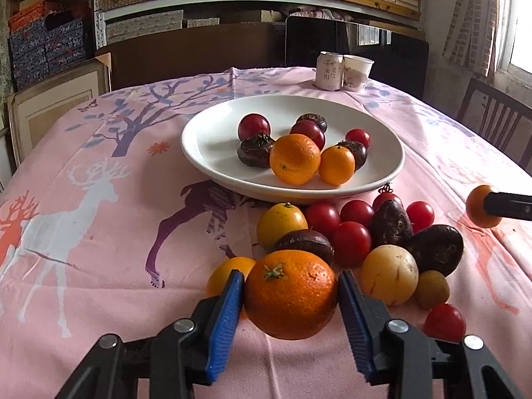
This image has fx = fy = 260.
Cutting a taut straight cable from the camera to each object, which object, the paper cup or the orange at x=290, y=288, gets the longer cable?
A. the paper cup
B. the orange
A.
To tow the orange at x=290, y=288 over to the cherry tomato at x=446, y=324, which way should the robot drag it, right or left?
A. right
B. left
A.
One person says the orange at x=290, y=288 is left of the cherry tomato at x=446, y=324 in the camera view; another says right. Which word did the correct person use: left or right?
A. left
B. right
A.
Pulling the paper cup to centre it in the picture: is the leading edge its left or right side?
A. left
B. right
A.
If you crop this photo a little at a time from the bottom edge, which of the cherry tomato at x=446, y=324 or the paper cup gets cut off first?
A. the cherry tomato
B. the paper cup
A.
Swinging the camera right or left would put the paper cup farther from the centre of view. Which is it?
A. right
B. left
B.
